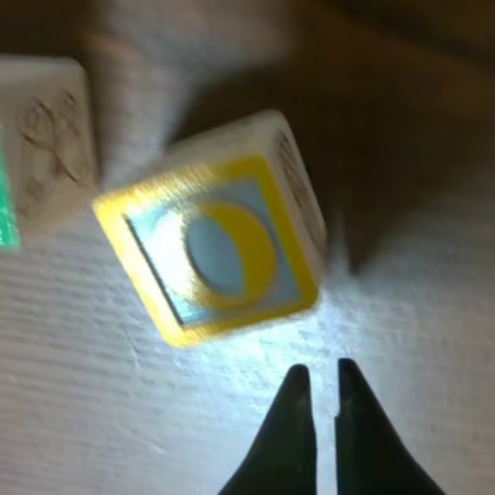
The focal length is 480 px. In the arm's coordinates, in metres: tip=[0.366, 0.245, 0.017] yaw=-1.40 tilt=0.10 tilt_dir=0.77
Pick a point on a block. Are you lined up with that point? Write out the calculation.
Block: pixel (214, 227)
Going straight down, the gripper lands at: (315, 333)
Error right in the image ≈ -0.015 m
Error up in the image ≈ 0.038 m
Image right, in the arm's axes = (cos(yaw), sin(yaw)) = (cos(-1.40), sin(-1.40)) = (0.170, -0.985)
Image up, in the arm's axes = (-sin(yaw), cos(yaw)) = (0.985, 0.170)
Move = error right * image right + error up * image up = -0.015 * (0.170, -0.985) + 0.038 * (0.985, 0.170) = (0.035, 0.021) m
Target = tip + move = (0.366, 0.245) + (0.035, 0.021) = (0.401, 0.266) m
Distance to move = sqrt(0.035^2 + 0.021^2) = 0.041 m
Lined up (within 0.02 m)? 0.041 >= 0.02, so no
